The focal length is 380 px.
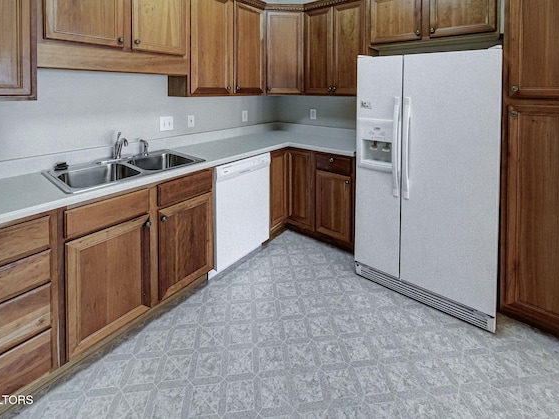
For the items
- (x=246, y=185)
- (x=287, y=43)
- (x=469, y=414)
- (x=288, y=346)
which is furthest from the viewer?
(x=287, y=43)

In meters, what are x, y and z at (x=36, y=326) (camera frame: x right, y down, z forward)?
(-1.10, 0.53, 1.69)

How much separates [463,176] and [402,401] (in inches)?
51.9

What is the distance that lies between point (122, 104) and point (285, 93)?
5.25ft

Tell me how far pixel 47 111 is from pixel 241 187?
54.6 inches

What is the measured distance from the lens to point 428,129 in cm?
242

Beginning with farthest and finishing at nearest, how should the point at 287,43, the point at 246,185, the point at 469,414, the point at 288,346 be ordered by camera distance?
1. the point at 287,43
2. the point at 246,185
3. the point at 288,346
4. the point at 469,414

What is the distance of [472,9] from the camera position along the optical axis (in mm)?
2628

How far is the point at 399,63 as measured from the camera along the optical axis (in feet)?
8.14

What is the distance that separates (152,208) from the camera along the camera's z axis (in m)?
2.23

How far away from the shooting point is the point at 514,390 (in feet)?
6.20

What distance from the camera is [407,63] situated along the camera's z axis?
244 centimetres

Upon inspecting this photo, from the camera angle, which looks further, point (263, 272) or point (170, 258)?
point (263, 272)

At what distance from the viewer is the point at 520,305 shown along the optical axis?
2.39 m

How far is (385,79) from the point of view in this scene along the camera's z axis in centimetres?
257

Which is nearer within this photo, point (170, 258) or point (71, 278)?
point (71, 278)

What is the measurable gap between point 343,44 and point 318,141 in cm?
86

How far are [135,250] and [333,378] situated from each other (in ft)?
4.20

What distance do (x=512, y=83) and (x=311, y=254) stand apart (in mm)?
1943

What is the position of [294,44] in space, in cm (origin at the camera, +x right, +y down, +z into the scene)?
(14, -156, 361)

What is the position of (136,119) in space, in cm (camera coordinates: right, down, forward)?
(-104, -65, 274)

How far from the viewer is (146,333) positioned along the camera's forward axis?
226 cm

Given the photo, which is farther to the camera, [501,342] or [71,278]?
[501,342]
